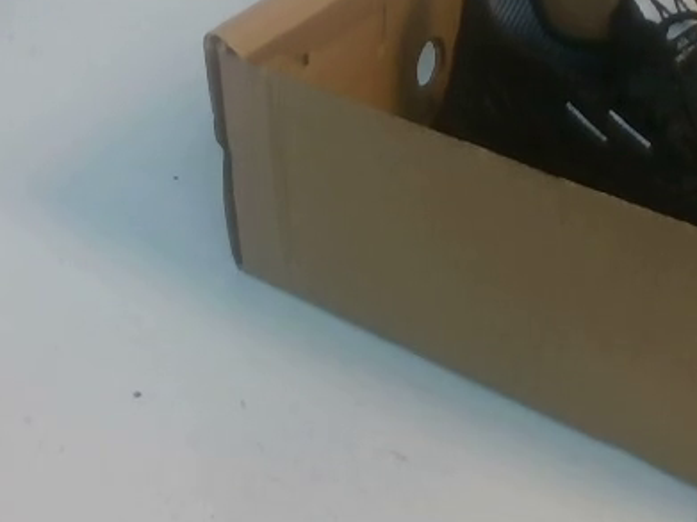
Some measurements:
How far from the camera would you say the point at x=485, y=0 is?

Around 544 millimeters.

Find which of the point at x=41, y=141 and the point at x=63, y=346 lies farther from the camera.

The point at x=41, y=141.

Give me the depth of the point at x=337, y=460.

Around 433 millimeters.

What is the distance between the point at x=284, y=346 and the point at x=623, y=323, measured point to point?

Around 161 millimeters.

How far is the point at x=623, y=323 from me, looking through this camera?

Around 389 millimeters.

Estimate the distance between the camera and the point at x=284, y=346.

Around 484 millimeters.

